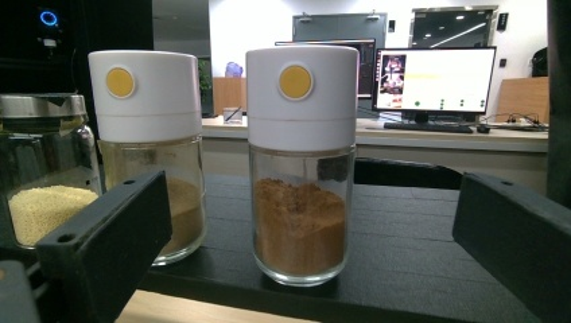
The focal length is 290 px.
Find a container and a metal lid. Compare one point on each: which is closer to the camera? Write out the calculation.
Container: pixel (302, 85), depth ≈ 12.9 cm
Metal lid: pixel (59, 104), depth ≈ 19.3 cm
Comparison: 12.9 < 19.3
Answer: container
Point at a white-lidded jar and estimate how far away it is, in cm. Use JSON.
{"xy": [143, 80], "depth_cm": 15.0}
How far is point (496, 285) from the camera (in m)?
0.17
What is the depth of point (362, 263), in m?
0.19
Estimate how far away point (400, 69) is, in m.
1.61
